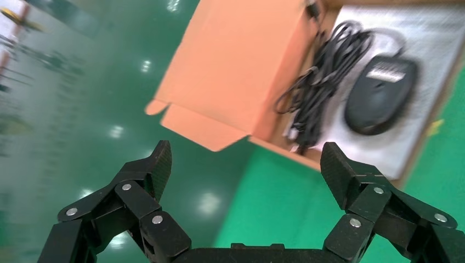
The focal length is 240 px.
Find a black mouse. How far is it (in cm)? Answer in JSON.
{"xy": [381, 90], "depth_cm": 24.0}
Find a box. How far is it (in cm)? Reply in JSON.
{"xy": [243, 57], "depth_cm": 33.0}
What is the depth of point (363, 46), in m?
0.280
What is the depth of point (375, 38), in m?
0.280
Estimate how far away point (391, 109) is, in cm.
23.2
